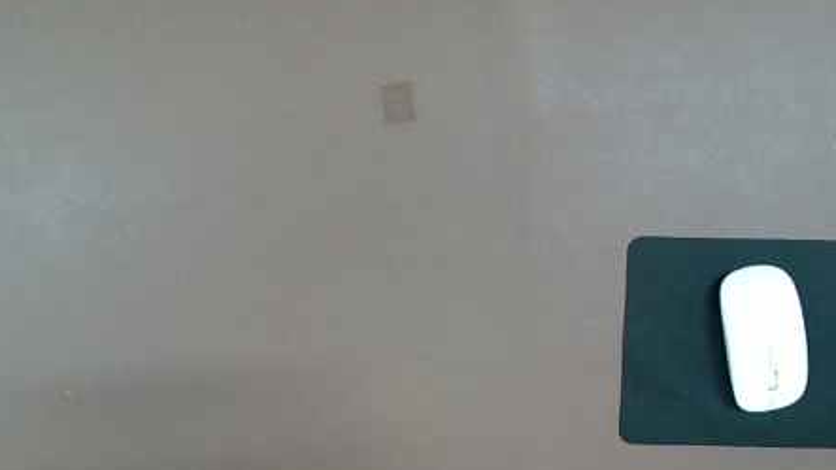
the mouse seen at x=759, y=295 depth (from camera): 54 cm
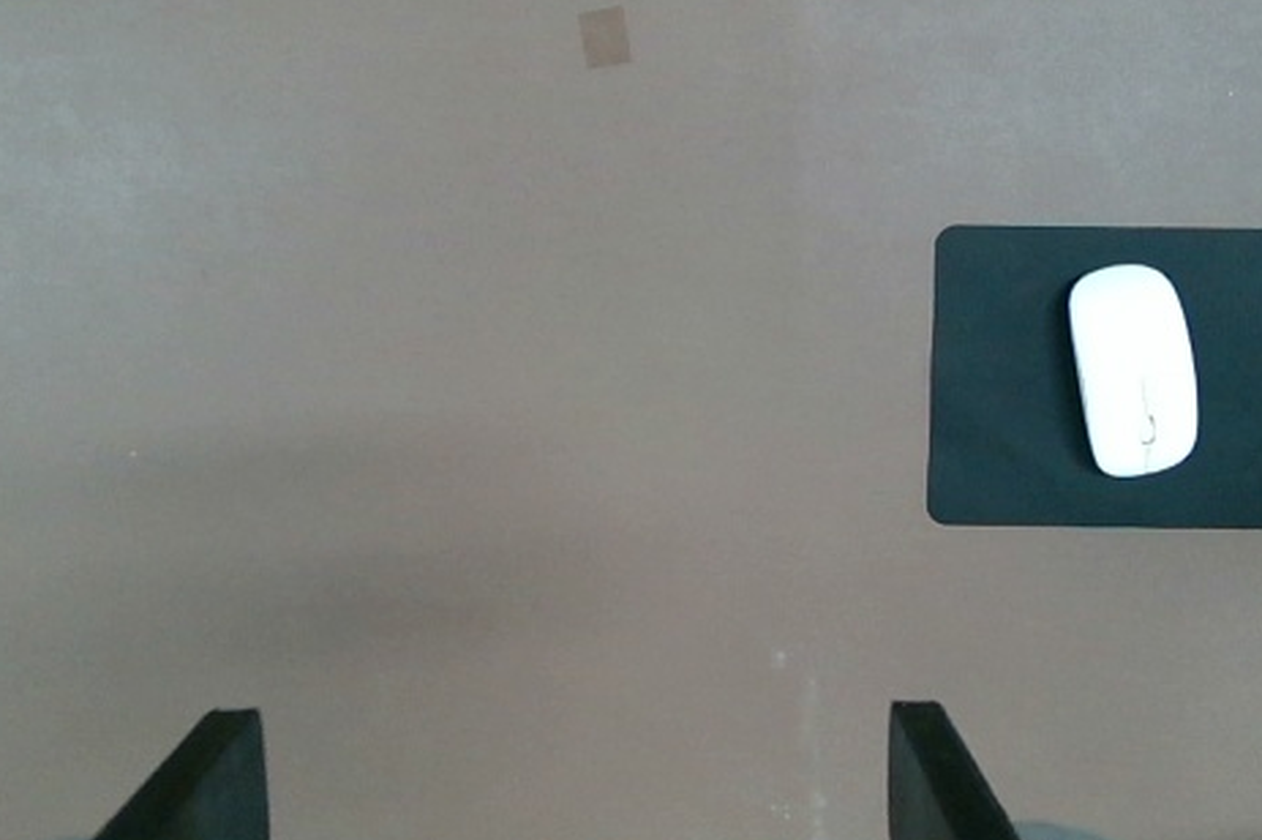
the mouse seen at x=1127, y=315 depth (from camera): 54 cm
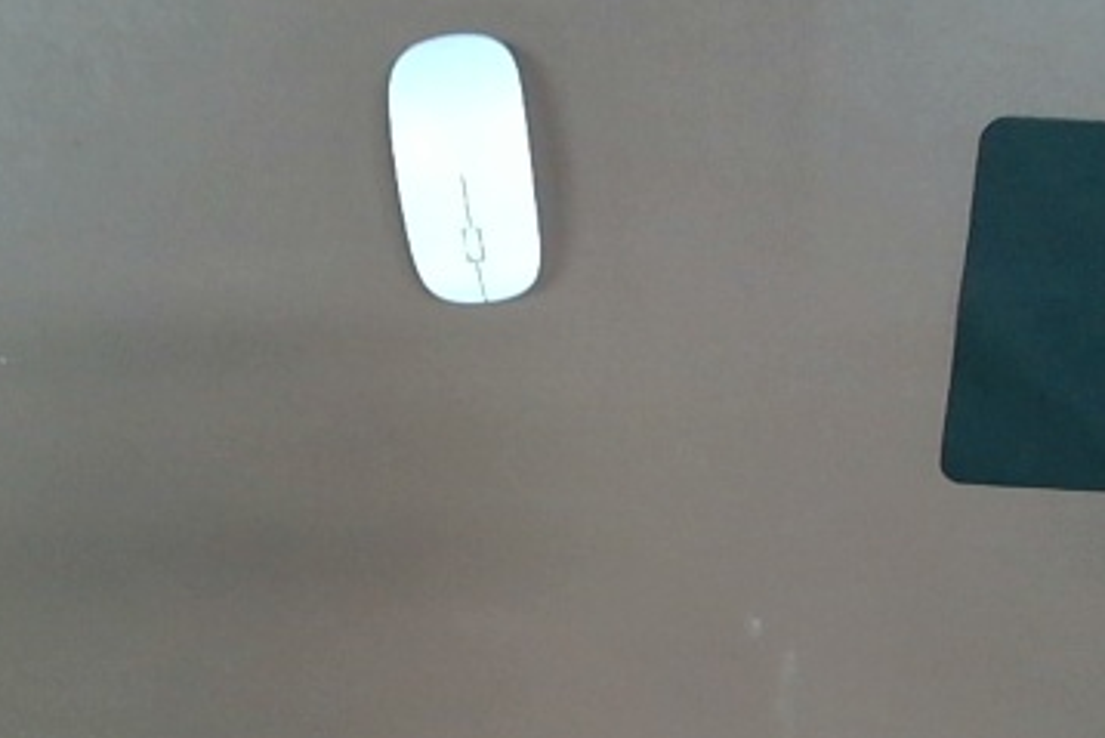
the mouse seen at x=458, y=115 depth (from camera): 51 cm
